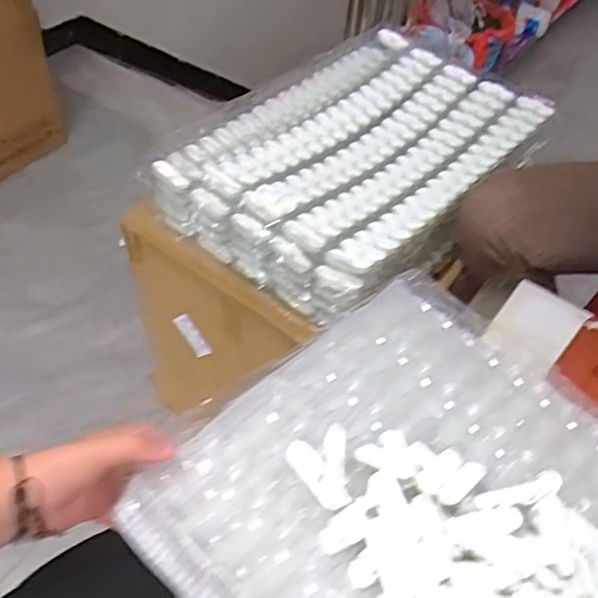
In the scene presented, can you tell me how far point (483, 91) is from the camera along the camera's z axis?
3.664ft

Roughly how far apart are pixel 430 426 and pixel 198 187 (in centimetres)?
50.9

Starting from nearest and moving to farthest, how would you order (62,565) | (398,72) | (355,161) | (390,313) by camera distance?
(62,565)
(390,313)
(355,161)
(398,72)

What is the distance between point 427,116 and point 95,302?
906mm

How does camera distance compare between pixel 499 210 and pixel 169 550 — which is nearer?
pixel 169 550

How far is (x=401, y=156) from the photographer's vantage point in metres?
1.03

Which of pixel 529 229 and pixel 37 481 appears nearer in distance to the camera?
pixel 37 481

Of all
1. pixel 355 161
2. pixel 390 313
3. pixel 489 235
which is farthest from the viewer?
pixel 355 161

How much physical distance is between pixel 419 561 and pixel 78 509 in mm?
277

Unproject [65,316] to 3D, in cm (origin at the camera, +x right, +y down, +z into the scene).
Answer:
(-56.5, 4.2, 150.8)

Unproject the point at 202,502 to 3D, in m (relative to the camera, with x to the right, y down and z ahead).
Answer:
(-0.074, 0.157, 0.480)

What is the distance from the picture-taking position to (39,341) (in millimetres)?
1426

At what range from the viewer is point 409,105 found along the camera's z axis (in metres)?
1.11

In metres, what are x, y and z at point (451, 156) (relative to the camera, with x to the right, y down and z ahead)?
(0.252, -0.236, 1.029)

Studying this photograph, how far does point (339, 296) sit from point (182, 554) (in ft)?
1.32

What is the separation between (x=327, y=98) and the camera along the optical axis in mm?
1103

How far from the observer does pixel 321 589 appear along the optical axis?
1.499 ft

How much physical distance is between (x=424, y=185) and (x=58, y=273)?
1054 mm

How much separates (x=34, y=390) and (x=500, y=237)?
104.6 cm

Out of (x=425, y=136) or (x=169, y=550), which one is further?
(x=425, y=136)

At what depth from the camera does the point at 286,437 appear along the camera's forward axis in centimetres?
54.2

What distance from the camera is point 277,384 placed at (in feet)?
1.89

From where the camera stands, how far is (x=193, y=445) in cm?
51.3
